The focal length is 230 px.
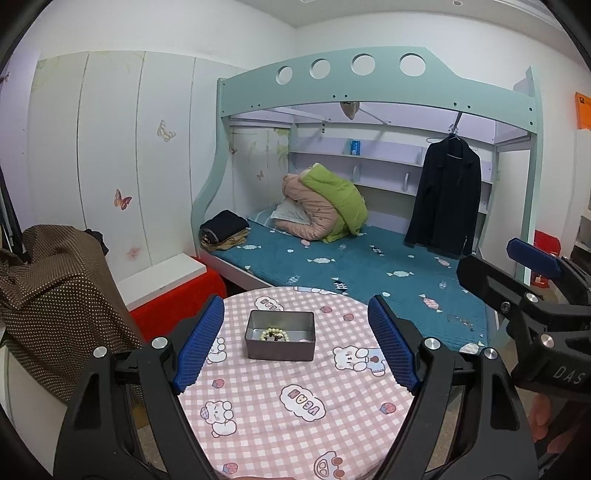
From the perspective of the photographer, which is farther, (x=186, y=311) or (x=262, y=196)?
(x=262, y=196)

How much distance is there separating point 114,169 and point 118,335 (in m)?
0.972

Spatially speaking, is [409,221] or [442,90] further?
[409,221]

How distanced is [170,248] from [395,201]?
182.1 centimetres

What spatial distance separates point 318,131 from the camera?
79.08 inches

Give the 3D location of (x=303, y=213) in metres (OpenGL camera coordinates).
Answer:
(0.057, 0.182, -1.718)

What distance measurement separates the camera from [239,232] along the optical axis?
5.242 feet

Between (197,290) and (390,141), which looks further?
(390,141)

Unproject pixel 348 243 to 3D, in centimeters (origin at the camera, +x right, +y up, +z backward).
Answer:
(39.4, -4.9, -165.9)

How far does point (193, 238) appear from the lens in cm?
158.2

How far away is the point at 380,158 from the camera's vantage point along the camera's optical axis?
1.691 metres

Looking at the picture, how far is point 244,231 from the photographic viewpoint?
1646 millimetres

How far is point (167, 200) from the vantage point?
133.9cm

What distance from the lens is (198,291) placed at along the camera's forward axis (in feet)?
4.224

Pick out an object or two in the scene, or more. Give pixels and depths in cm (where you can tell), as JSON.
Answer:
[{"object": "red box", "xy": [173, 306], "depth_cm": 114.9}, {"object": "pink checked cloth", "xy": [295, 424], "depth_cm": 29.7}, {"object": "teal mattress", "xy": [369, 266], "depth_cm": 135.3}, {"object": "pale bead bracelet", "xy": [274, 334]}, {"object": "dark jacket", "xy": [445, 195], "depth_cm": 131.3}]

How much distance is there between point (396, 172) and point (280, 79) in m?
1.168

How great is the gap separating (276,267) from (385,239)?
3.070ft

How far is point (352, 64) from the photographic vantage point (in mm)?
814
